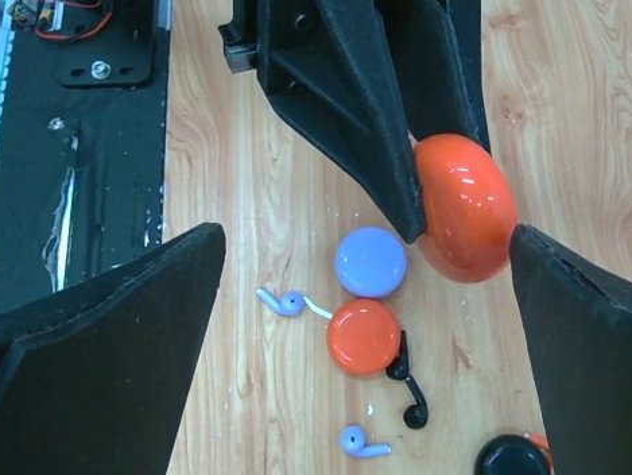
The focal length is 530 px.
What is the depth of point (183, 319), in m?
0.121
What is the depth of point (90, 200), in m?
0.372
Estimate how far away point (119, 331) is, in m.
0.092
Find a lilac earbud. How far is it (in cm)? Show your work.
Pixel: (352, 439)
Endpoints: (342, 433), (378, 455)
Size in pixels = sqrt((378 - 342)^2 + (455 - 433)^2) = 42 px
Actual size: about 2.8 cm
Depth = focal length * actual size / size in pixels = 530 * 2.8 / 42 = 35.3 cm
